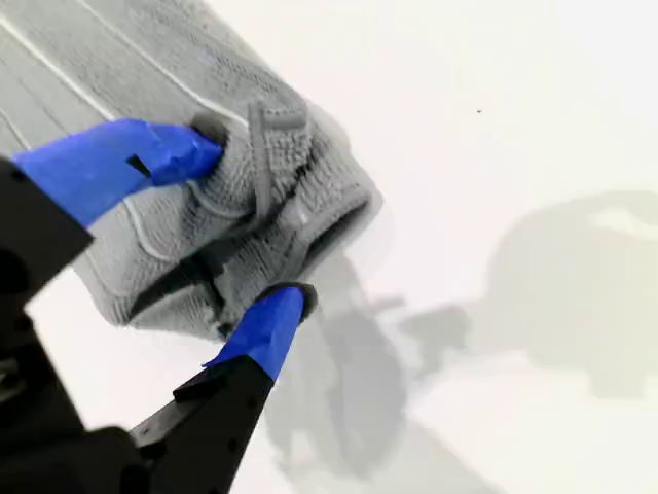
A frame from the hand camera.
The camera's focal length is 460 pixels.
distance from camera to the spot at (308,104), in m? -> Close to 0.151m.
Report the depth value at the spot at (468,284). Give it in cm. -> Looks like 14.7cm.
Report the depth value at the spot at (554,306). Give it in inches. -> It's roughly 5.4in from the lens.
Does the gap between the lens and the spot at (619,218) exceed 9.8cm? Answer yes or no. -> yes
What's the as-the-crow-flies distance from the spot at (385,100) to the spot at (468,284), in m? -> It's about 0.062m.
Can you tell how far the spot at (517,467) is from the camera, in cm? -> The depth is 16.1cm.
